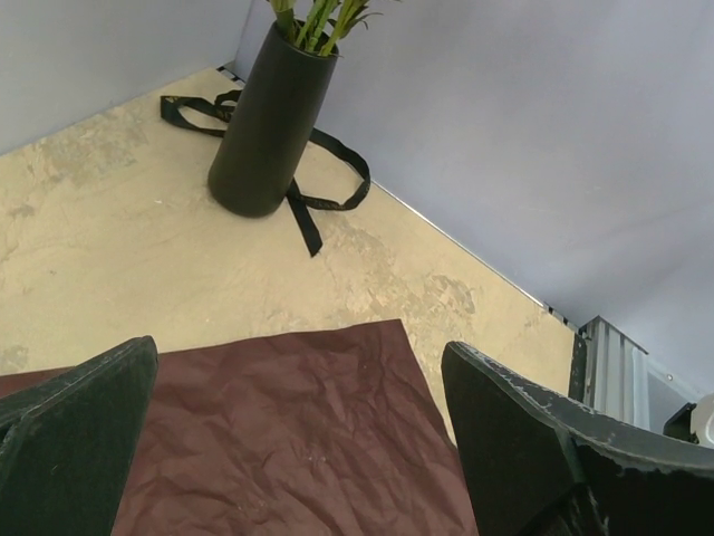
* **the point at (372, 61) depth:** 71.1cm
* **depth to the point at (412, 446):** 50.1cm
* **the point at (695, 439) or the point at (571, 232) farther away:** the point at (571, 232)
